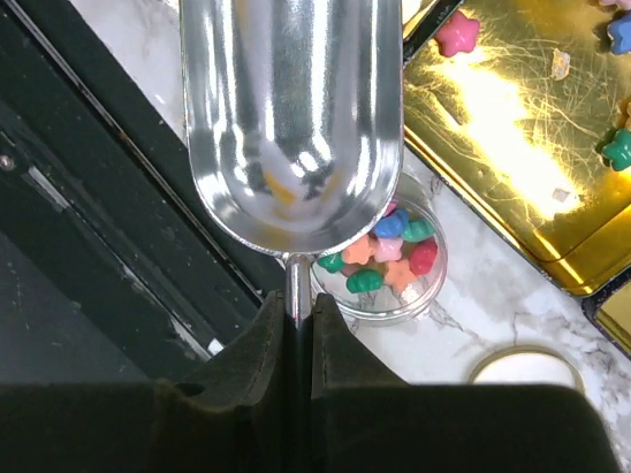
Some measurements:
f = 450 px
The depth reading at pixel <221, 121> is 11.3 cm.
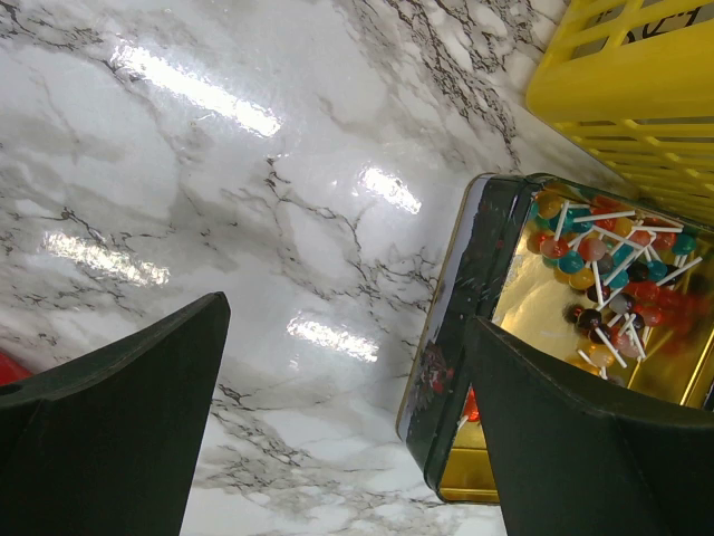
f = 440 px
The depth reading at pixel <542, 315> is 27.5 cm.
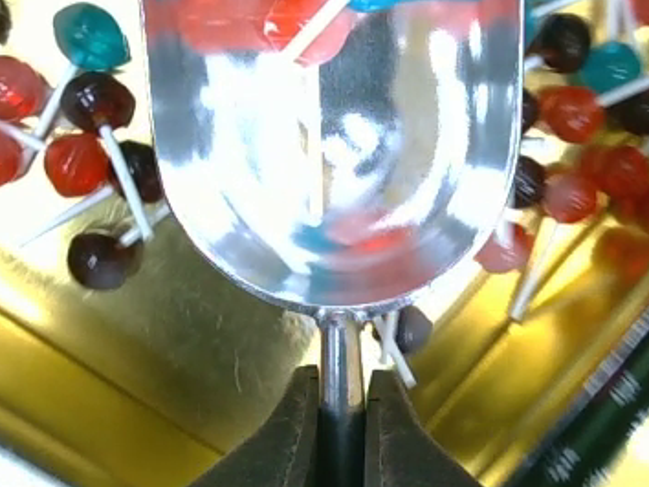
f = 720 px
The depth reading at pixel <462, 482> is 8.4 cm.
